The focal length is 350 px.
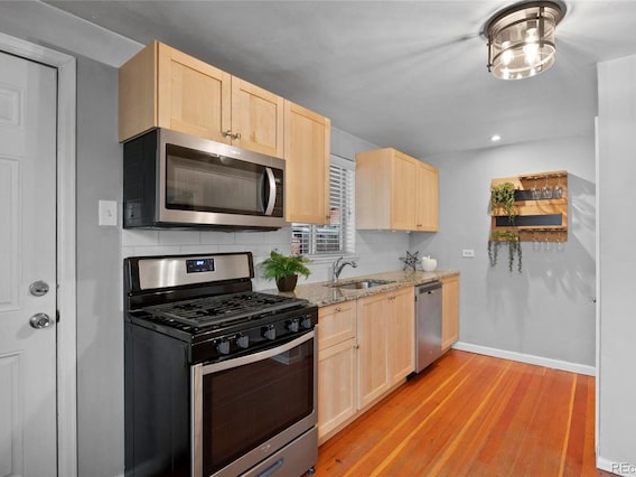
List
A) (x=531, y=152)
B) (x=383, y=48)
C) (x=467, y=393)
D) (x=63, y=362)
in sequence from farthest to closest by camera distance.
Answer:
1. (x=531, y=152)
2. (x=467, y=393)
3. (x=383, y=48)
4. (x=63, y=362)

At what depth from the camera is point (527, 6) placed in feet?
5.33

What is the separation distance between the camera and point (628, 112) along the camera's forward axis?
80.2 inches

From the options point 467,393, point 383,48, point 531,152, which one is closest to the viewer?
point 383,48

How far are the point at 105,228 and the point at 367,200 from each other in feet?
8.05

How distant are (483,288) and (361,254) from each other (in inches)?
64.1

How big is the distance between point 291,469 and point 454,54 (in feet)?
8.42

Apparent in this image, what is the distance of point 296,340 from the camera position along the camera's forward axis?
193 centimetres

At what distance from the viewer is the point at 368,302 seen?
8.79 ft

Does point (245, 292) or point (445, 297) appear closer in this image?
point (245, 292)

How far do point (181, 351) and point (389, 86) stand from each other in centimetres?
220

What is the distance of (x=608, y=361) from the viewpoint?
2.08 metres

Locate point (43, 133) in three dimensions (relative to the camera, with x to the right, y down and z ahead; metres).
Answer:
(-1.31, -0.50, 1.69)

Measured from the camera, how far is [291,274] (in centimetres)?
260

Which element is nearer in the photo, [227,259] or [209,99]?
[209,99]

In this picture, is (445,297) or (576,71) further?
(445,297)

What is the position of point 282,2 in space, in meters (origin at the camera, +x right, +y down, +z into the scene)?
(-0.17, -1.11, 1.66)

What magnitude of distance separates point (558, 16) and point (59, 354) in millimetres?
2943

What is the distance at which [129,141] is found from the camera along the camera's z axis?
186cm

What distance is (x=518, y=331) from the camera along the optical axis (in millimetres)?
3959

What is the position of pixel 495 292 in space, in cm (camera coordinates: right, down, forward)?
(211, 65, 412)

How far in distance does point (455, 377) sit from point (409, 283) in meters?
1.12

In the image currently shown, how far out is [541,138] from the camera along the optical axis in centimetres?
374
